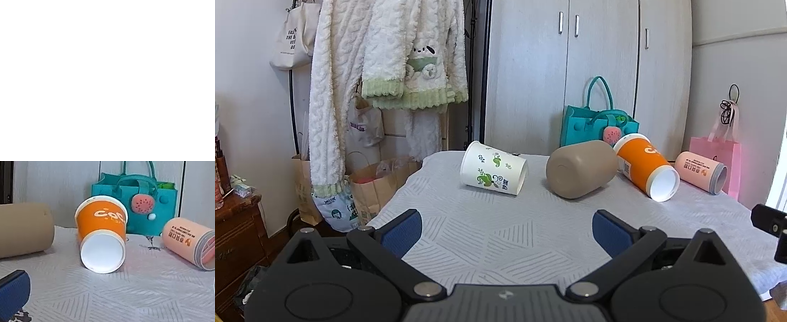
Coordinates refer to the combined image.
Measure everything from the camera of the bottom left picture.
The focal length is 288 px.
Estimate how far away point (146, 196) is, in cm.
94.7
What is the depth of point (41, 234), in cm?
38.9
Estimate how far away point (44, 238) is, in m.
0.395
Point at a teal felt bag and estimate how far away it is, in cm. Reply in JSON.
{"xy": [136, 195], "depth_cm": 94.5}
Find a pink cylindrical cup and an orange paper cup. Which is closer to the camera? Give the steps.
Pink cylindrical cup: pixel (194, 243), depth ≈ 41.0 cm
Orange paper cup: pixel (101, 239), depth ≈ 36.6 cm
Compare the depths: 36.6 < 41.0
Closer: orange paper cup
